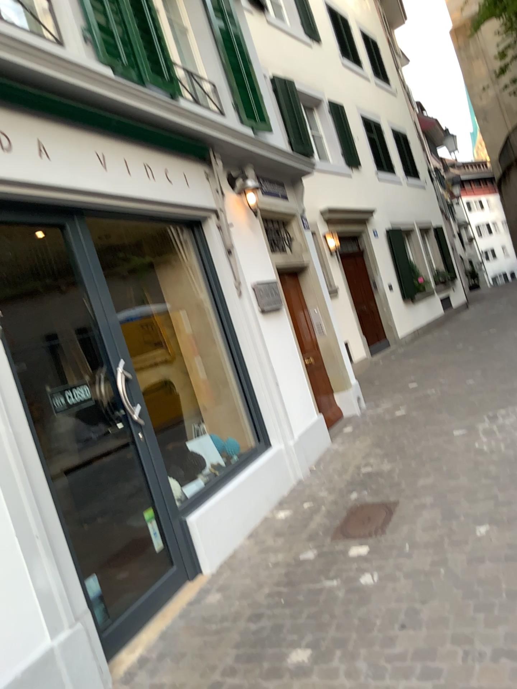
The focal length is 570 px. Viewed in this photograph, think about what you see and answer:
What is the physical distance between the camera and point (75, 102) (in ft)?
11.0

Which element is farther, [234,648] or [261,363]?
[261,363]

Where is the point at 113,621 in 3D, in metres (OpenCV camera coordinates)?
(-0.75, 1.43, 2.93)

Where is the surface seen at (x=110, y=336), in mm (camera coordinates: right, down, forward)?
(-904, -37, 3479)

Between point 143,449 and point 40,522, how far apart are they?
3.32ft

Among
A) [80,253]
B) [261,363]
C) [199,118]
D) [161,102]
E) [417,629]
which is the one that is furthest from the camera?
[261,363]

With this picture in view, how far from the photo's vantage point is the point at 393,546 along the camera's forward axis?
318 cm

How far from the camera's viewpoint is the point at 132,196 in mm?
3801

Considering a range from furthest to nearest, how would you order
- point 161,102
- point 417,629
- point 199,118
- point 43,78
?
1. point 199,118
2. point 161,102
3. point 43,78
4. point 417,629

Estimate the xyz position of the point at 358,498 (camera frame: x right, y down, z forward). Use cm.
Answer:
(70, 110, 406)

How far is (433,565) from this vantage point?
9.36 ft

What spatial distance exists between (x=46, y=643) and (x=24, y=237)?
2964 millimetres

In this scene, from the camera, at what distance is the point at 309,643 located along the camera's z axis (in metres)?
2.50

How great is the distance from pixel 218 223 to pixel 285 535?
8.36 feet

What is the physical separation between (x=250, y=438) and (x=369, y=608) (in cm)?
234

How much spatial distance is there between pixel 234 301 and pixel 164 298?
62 cm

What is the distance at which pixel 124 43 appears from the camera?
4.24 m

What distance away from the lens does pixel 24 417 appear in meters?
2.63

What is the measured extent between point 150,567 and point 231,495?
82 centimetres

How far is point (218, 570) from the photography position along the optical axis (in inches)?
139

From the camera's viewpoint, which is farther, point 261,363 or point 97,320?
point 261,363

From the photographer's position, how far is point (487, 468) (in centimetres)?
386
